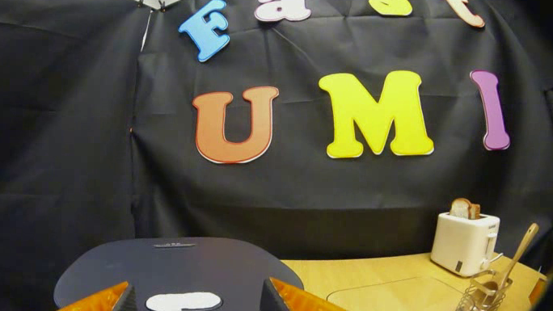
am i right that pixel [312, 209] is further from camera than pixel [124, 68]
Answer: no
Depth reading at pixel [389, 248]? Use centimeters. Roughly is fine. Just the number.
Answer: 67
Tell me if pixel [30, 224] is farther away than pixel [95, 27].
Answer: no
